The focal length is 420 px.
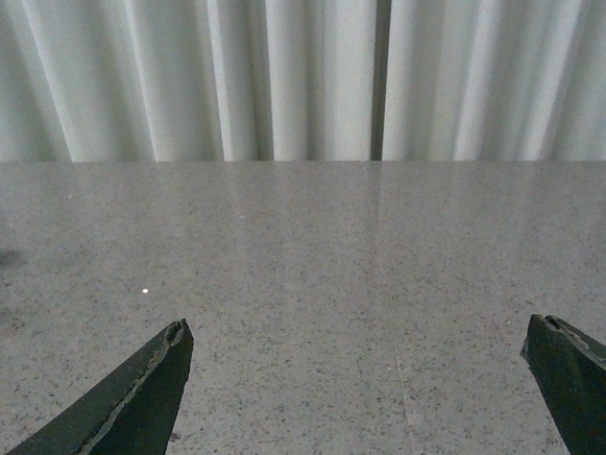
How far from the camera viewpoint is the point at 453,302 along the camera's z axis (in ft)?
1.176

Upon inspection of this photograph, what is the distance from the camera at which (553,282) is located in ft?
1.247

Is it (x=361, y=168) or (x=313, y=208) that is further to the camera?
(x=361, y=168)

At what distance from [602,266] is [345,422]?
0.317 m

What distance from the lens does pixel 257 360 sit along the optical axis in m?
0.304

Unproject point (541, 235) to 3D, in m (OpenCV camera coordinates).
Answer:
(0.267, 0.009, 0.455)

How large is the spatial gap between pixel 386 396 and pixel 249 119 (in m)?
0.523

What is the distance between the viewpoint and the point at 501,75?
2.088 ft

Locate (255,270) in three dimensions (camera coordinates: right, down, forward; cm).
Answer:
(-4.7, 4.2, 40.6)

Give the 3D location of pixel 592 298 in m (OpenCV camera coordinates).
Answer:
(0.258, 0.064, 0.358)

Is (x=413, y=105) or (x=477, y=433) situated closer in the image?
(x=477, y=433)

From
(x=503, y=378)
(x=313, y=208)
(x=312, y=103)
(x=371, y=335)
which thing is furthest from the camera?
(x=312, y=103)

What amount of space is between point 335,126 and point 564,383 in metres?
0.628

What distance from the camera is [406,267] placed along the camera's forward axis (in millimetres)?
407

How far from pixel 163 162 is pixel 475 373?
565 mm

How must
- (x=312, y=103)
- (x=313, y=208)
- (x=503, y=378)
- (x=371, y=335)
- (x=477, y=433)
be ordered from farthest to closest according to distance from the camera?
1. (x=312, y=103)
2. (x=313, y=208)
3. (x=371, y=335)
4. (x=503, y=378)
5. (x=477, y=433)

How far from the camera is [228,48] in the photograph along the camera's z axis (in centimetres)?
62.0

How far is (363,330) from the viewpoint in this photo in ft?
1.084

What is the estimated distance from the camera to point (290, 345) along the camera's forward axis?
0.317 meters

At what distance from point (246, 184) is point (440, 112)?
1.101 ft

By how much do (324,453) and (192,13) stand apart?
62.9 centimetres

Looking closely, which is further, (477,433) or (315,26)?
(315,26)

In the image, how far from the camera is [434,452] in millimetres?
238
